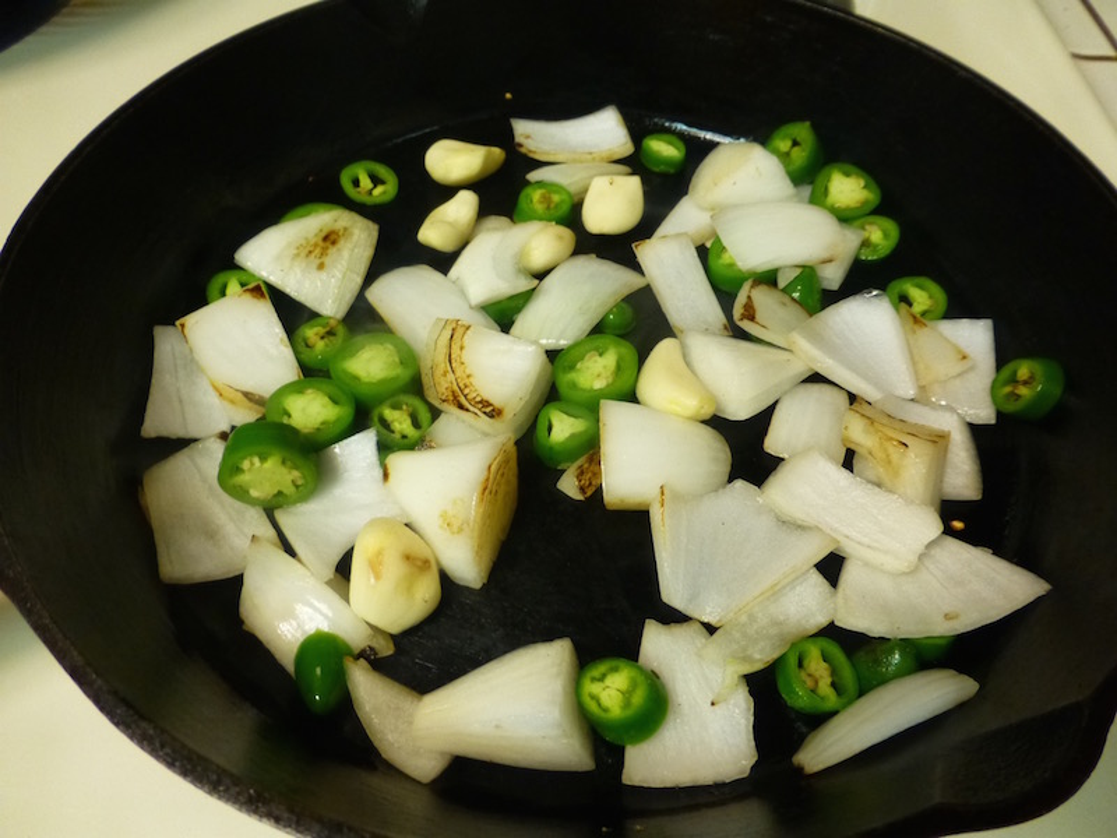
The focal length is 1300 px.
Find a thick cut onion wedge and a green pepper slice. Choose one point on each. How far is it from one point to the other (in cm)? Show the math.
Thick cut onion wedge: at (934, 594), depth ≈ 30.4 cm
Green pepper slice: at (267, 465), depth ≈ 30.5 cm
Difference in the image plane ≈ 15.9 cm
Depth difference = 30.5 - 30.4 = 0.1 cm
Distance = sqrt(difference in the image plane^2 + depth difference^2) = sqrt(15.9^2 + 0.1^2) = 15.9 cm
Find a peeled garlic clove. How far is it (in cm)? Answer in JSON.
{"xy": [393, 576], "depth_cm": 29.6}
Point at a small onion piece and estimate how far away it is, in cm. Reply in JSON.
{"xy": [883, 715], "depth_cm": 28.8}
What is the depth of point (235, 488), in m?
0.31
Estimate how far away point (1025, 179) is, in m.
0.35
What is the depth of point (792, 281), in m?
0.35
